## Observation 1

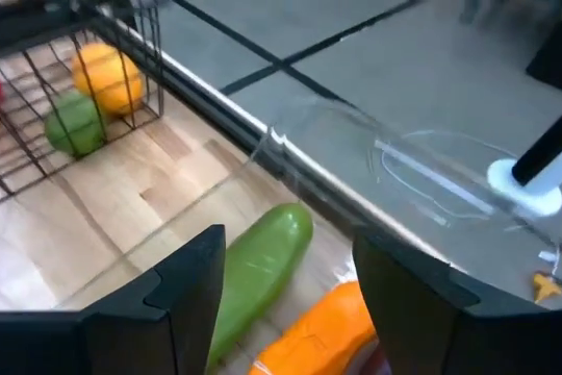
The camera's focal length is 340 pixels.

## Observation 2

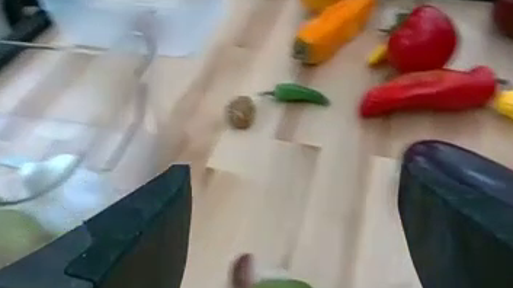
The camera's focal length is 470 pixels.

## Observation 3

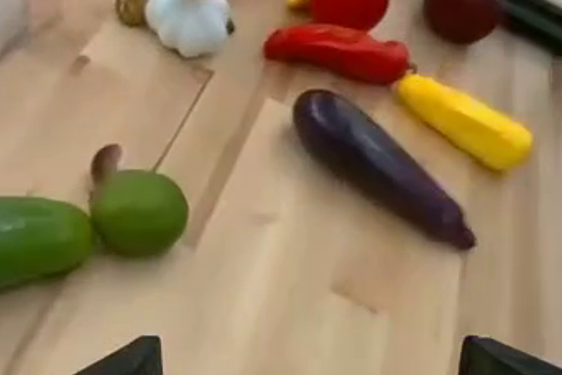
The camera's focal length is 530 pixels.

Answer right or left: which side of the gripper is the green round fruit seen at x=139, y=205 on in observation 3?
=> left
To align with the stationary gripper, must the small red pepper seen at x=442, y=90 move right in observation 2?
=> no
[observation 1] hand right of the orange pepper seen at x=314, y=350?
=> no
